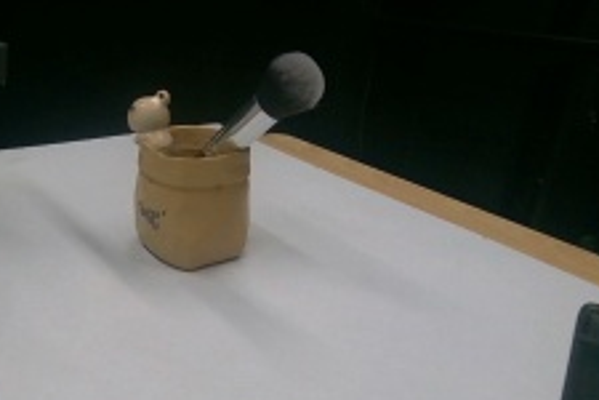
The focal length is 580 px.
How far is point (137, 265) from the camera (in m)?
0.39
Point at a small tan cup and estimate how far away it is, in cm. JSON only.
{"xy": [193, 188], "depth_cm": 35.8}
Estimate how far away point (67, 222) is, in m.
0.45
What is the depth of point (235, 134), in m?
0.38
